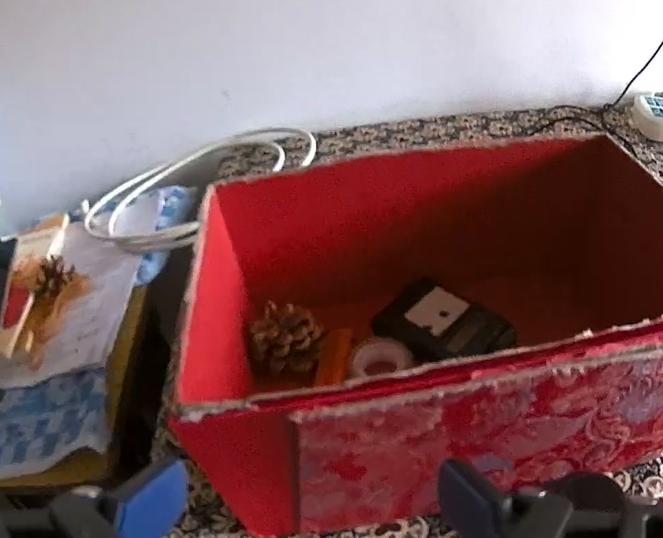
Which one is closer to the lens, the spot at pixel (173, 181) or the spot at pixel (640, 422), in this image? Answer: The spot at pixel (640, 422)
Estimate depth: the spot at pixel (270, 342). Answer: 34.5 centimetres
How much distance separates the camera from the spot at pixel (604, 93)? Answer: 65.6 centimetres
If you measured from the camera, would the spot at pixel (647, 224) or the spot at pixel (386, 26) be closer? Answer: The spot at pixel (647, 224)
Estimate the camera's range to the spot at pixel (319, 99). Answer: 66.9 centimetres
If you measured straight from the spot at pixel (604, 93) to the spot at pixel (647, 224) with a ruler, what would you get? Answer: 47.2 centimetres
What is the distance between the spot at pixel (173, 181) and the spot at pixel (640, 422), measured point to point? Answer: 63.5 centimetres
